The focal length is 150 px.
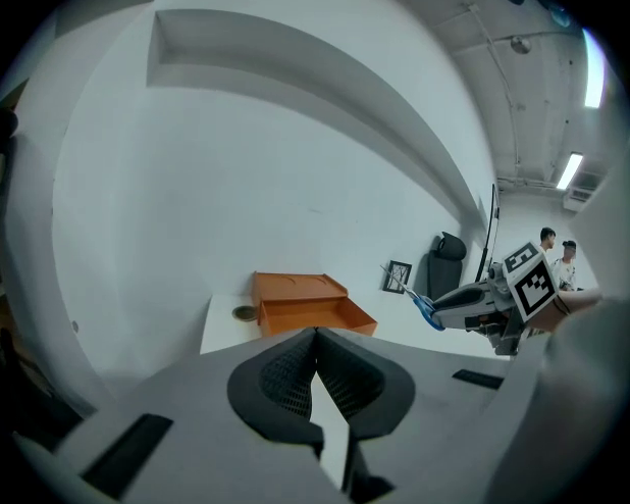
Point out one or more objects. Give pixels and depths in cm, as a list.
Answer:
- container (305,302): 39.8 cm

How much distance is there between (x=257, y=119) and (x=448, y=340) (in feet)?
2.96

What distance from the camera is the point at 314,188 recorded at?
48.8 centimetres

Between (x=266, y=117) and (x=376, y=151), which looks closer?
(x=266, y=117)

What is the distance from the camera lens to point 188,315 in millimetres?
381

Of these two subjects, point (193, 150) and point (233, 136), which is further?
point (233, 136)

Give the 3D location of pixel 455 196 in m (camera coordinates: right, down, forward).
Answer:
(1.223, -0.491, 1.029)

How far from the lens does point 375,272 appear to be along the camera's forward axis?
71.7 centimetres

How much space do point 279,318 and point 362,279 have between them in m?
0.44

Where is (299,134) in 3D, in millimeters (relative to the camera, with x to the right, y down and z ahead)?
(-50, -377, 422)

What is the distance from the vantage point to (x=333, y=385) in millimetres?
80

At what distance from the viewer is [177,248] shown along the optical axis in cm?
34.0

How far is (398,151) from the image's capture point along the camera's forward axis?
24.78 inches

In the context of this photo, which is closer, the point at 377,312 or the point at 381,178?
the point at 377,312

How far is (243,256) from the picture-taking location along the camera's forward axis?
0.43 metres

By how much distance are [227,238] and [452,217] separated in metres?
1.63

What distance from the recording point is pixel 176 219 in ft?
1.07

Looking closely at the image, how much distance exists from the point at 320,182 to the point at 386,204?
13.91 inches
